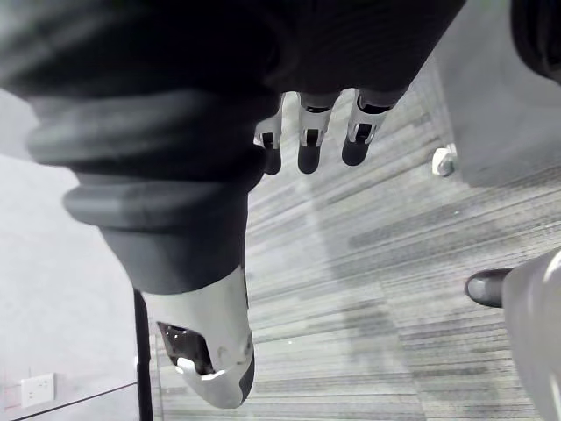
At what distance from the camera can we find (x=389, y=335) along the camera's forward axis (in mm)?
599

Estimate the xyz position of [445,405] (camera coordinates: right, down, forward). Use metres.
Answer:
(0.343, 0.371, 0.525)

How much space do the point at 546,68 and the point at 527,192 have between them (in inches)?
17.80

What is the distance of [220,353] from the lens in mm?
92

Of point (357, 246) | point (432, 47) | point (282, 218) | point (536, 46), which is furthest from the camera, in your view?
point (282, 218)

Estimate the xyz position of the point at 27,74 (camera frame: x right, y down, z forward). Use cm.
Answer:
(-3.5, -2.0, 3.7)

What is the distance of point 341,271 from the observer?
682 millimetres

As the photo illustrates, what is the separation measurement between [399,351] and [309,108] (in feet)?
2.04

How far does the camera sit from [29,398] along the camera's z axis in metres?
0.81

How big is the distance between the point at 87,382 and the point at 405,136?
51.04 inches

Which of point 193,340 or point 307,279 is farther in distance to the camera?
point 307,279

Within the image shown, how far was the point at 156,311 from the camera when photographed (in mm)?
66

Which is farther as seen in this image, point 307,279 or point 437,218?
point 307,279

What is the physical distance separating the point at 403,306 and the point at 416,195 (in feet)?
0.82

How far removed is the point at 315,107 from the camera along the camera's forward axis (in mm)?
135

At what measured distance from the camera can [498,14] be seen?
0.22 metres

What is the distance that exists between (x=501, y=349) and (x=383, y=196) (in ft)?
1.21

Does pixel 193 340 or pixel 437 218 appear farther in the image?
pixel 437 218

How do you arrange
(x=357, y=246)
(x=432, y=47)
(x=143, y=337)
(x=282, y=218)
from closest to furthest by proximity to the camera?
(x=432, y=47), (x=357, y=246), (x=282, y=218), (x=143, y=337)

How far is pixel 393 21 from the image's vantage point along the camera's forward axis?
0.05m

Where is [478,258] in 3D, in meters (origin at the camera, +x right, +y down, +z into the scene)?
(0.400, 0.075, 0.519)

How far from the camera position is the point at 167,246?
55mm

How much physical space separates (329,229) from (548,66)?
0.58 metres
